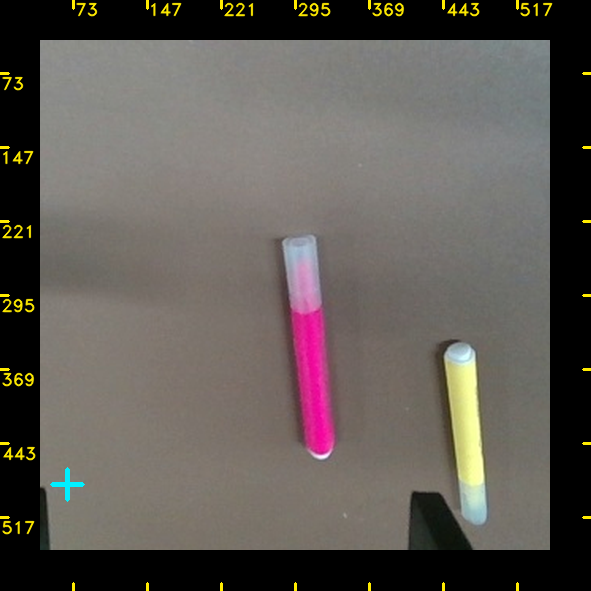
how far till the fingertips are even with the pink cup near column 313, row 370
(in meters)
0.151 m.
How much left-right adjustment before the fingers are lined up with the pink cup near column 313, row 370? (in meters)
Right by 0.034 m.
